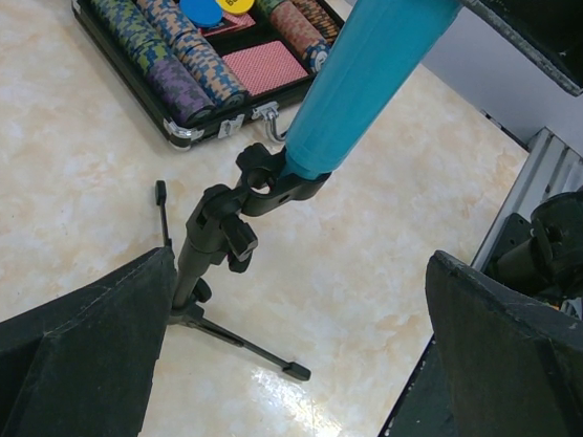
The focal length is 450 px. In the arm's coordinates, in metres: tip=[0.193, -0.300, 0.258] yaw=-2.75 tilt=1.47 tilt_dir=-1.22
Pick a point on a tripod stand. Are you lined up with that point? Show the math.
Tripod stand: pixel (221, 239)
Where the gripper would land if lowered straight down: (189, 400)
Gap right in the picture ≈ -0.014 m (as if seen from straight overhead; perspective puts the point's pixel right of the landing spot)
Gap up in the picture ≈ 0.046 m
Picture right, in the arm's axes = (cos(yaw), sin(yaw)) = (cos(-2.75), sin(-2.75)) = (-0.924, -0.382)
Picture up, in the arm's axes = (-sin(yaw), cos(yaw)) = (0.382, -0.924)
Move = gap right * picture right + gap up * picture up = -0.014 * (-0.924, -0.382) + 0.046 * (0.382, -0.924) = (0.031, -0.037) m
Goal = tip + move = (0.193, -0.300) + (0.031, -0.037) = (0.224, -0.337) m
Length of the move = sqrt(0.031^2 + (-0.037)^2) = 0.048 m
Lined up (within 0.02 m)? 0.048 >= 0.02, so no
